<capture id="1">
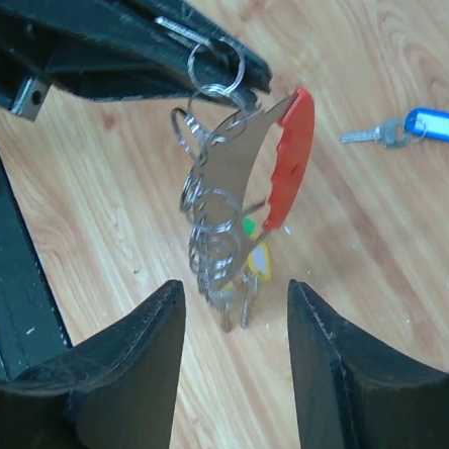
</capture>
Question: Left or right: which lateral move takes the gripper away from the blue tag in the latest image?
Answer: left

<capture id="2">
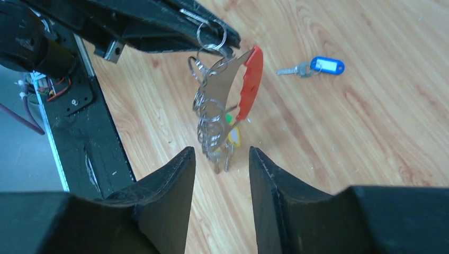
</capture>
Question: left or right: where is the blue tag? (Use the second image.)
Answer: right

